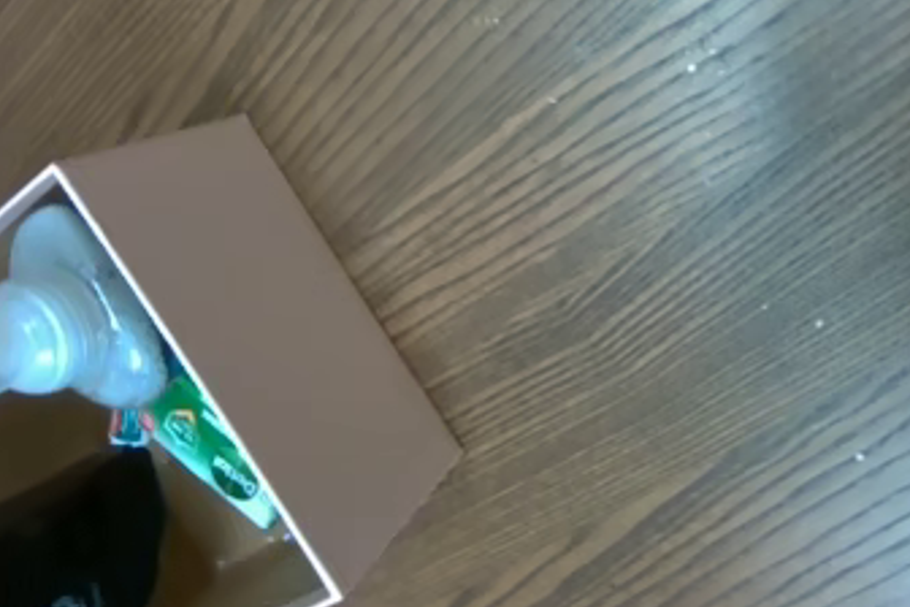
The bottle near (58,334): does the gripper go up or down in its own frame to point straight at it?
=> down
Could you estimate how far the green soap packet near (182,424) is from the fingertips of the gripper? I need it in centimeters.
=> 38
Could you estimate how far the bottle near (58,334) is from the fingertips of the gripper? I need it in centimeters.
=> 27
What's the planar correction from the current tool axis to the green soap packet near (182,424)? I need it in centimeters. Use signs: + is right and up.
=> (-18, -21)
